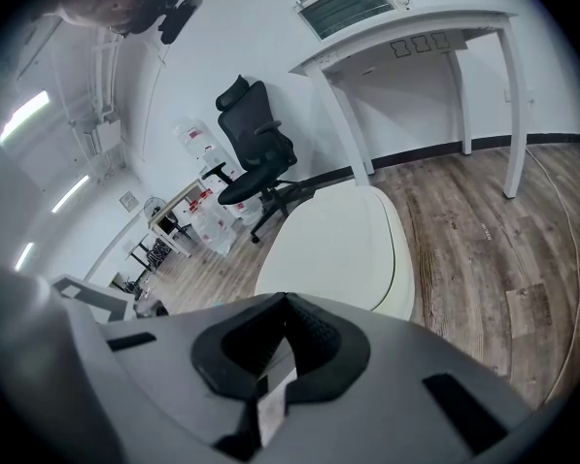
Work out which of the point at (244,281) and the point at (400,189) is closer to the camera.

The point at (400,189).

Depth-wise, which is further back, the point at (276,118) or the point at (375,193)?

The point at (276,118).

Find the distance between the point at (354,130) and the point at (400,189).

48.3cm.

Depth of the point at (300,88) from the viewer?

73.3cm.

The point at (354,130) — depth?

78.6cm.

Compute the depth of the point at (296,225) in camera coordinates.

28.5cm.

